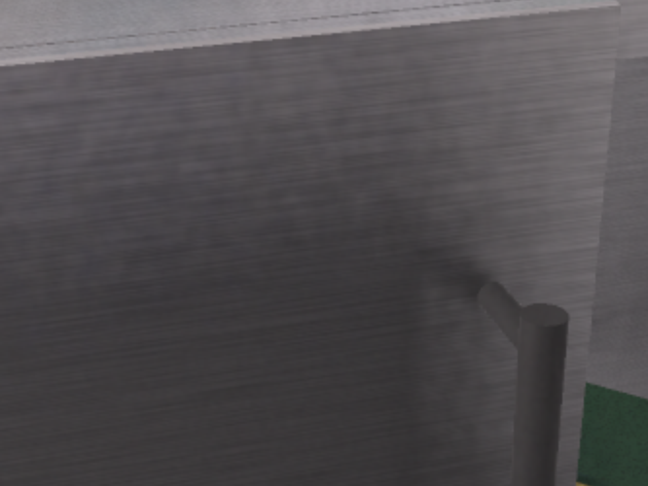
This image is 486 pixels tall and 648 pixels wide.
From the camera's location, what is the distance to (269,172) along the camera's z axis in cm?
21.6

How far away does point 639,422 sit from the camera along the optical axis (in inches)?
17.61

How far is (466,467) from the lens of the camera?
0.265 meters

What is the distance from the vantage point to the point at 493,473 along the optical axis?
0.880ft

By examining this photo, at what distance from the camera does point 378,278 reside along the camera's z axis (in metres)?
0.234
